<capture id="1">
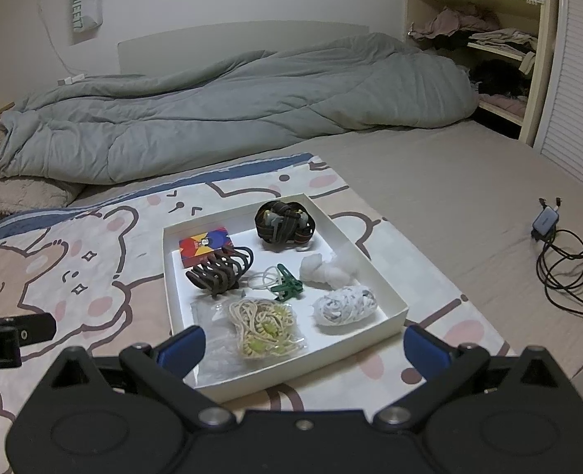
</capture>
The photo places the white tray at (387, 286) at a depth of 380mm.
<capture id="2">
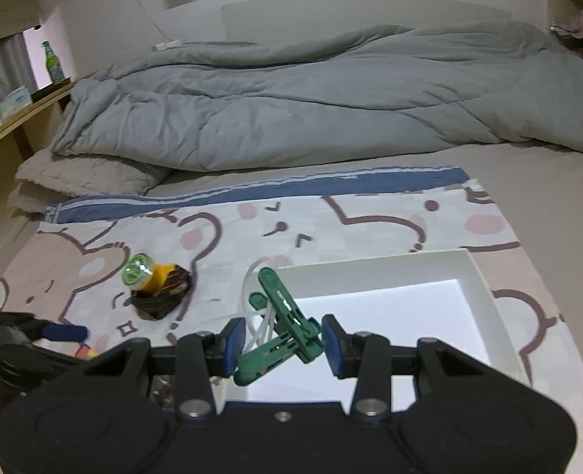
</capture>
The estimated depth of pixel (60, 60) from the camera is 853mm.
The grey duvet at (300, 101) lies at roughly 636mm from the camera.
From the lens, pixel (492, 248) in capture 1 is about 506mm away.
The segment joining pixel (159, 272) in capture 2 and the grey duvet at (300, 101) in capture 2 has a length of 484mm.
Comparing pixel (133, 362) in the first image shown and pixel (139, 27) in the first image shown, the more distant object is pixel (139, 27) in the first image shown.
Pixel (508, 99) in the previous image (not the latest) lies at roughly 993mm from the camera.
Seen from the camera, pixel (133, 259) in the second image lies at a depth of 366mm.
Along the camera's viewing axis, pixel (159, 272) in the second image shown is 377mm out.
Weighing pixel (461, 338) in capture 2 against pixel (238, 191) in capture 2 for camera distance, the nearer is pixel (461, 338) in capture 2.
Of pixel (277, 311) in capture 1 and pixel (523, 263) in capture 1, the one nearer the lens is pixel (277, 311) in capture 1.
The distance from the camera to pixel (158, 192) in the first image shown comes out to 654mm.
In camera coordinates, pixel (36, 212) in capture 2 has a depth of 623mm.
